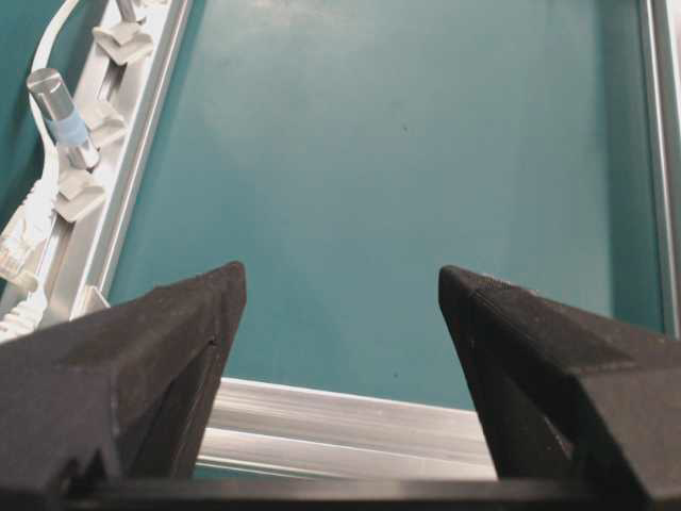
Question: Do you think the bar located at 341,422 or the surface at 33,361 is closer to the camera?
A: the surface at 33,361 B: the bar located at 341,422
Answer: A: the surface at 33,361

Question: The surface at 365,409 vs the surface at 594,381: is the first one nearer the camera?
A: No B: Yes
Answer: A: No

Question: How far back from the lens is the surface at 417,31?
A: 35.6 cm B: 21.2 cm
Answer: A: 35.6 cm

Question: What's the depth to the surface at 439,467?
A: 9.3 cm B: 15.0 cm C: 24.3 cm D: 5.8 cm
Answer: C: 24.3 cm

